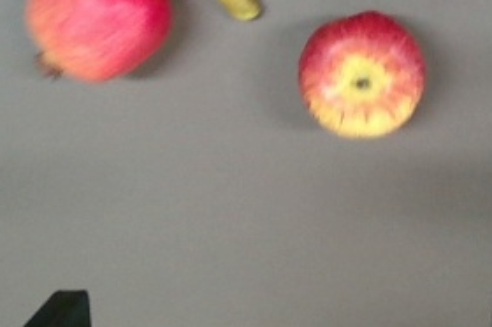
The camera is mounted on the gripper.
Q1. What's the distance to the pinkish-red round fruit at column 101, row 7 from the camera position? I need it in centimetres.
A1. 37.3

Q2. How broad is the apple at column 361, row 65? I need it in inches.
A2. 2.8

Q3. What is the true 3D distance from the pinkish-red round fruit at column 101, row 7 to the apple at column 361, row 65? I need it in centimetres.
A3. 14.6

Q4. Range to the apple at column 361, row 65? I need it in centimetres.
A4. 38.0

